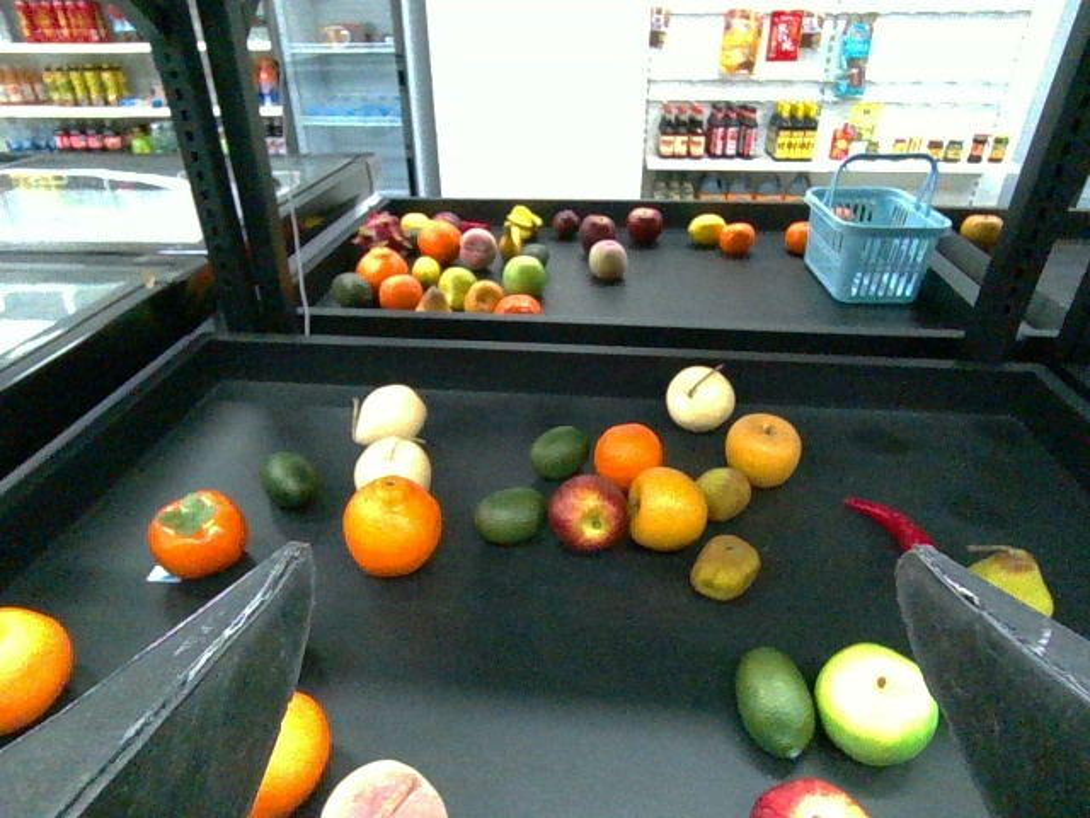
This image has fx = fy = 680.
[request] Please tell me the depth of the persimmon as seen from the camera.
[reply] 65 centimetres.
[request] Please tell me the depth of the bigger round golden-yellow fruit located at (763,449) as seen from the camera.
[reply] 78 centimetres.
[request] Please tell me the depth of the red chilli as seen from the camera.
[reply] 73 centimetres.
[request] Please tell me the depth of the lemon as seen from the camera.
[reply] 158 centimetres.
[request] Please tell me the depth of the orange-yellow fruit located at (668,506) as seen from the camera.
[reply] 69 centimetres.
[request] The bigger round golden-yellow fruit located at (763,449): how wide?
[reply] 8 centimetres.
